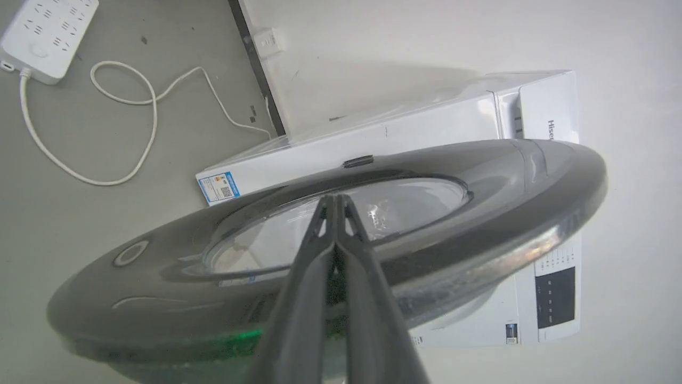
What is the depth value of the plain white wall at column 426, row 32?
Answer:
About 92.8 cm from the camera.
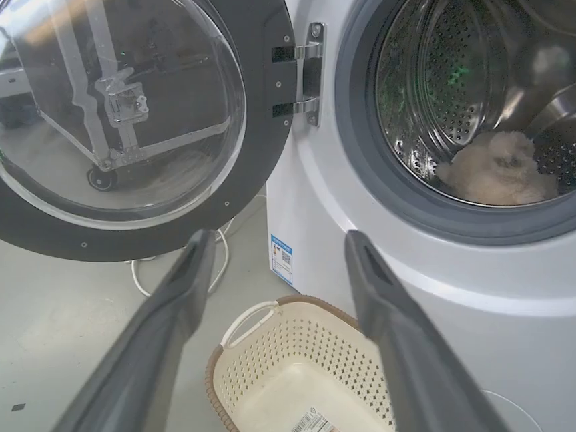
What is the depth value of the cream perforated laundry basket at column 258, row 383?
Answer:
About 57.1 cm from the camera.
